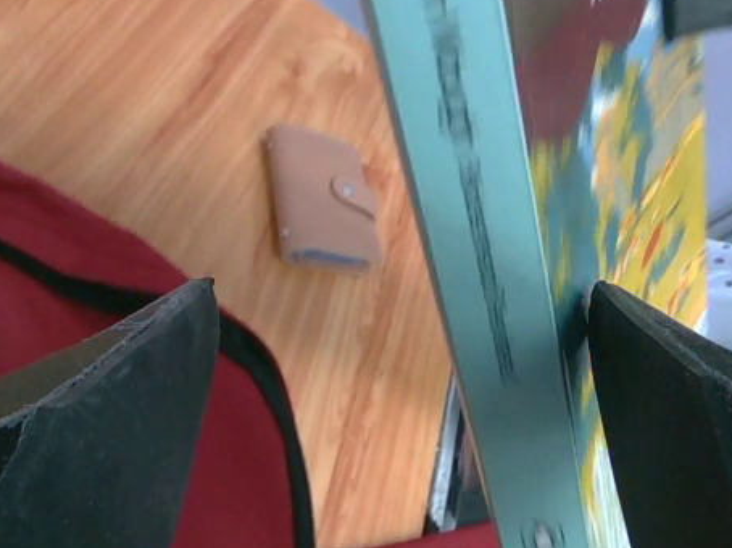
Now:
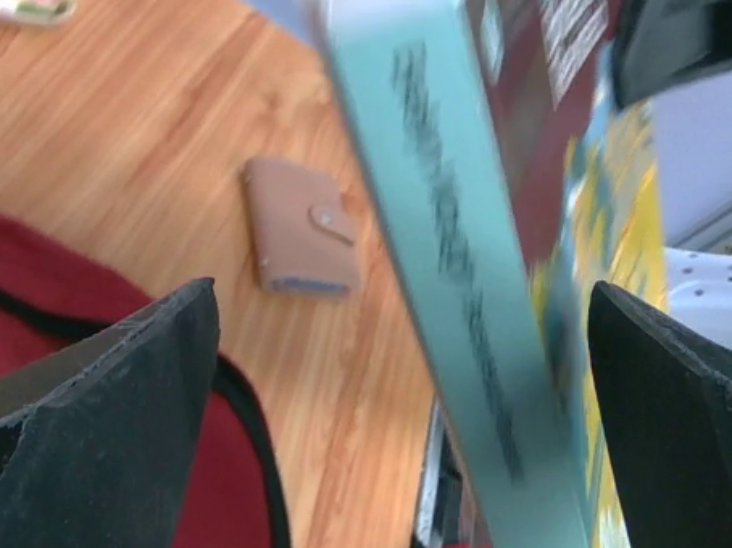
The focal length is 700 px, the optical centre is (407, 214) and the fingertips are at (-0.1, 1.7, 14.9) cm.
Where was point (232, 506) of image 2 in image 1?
[253, 481]
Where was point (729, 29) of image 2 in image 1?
out of view
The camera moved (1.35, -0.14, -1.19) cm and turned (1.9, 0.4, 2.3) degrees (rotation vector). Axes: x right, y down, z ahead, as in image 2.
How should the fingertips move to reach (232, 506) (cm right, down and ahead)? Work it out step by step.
Same point in image 1: (253, 481)
Lens distortion: small
Corrected for the turn = (253, 481) rotated by (-1.9, -0.4, -2.3) degrees = (257, 515)
Disparity in x = 257 − 232 = 25 px
Pixels from centre = 257 − 407 = -150 px
Depth = (focal length × move right − pixels from centre × move ahead) ÷ disparity = (700 × 1.35 − (-150) × (-1.19)) ÷ 25 = (945 − 178.5) ÷ 25 = 766.5 ÷ 25 = 30.7 cm
Right of the camera = (x − centre x) × depth ÷ focal length = (232 − 407) × 30.7 ÷ 700 = -7.7 cm
Down from the camera = (y − centre y) × depth ÷ focal length = (506 − 214) × 30.7 ÷ 700 = 12.8 cm
From the fingertips = (right, down, depth) − fingertips = (-7.7, 12.8, 30.7) − (-0.1, 1.7, 14.9) = (-7.6, 11.1, 15.8) cm
If I closed now, would that point be between the fingertips? no
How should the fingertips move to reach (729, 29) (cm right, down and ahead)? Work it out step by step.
Same point in image 1: out of view, so can't triangulate
Estimated depth ≈ 22.4 cm
Right of the camera = (x − centre x) × depth ÷ focal length = (729 − 407) × 22.4 ÷ 700 = 10.3 cm
Down from the camera = (y − centre y) × depth ÷ focal length = (29 − 214) × 22.4 ÷ 700 = -5.9 cm
From the fingertips = (right, down, depth) − fingertips = (10.3, -5.9, 22.4) − (-0.1, 1.7, 14.9) = (10.4, -7.6, 7.5) cm
If I closed now, would that point be between the fingertips? no
